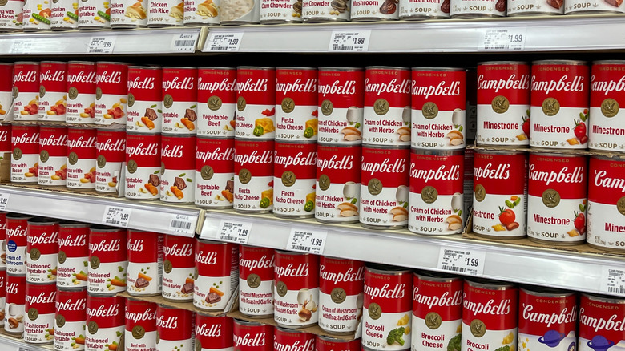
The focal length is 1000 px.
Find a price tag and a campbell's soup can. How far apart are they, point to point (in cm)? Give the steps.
Price tag: at (462, 261), depth: about 116.4 cm
Campbell's soup can: at (557, 198), depth: about 113.8 cm
Offset in the image plane: about 12.8 cm
Depth offset = 116.4 - 113.8 = 2.6 cm
Distance = sqrt(offset in the image plane^2 + depth offset^2) = sqrt(12.8^2 + 2.6^2) = 13.1 cm
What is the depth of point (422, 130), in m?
1.193
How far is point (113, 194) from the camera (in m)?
1.459
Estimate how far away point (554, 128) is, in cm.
113.0
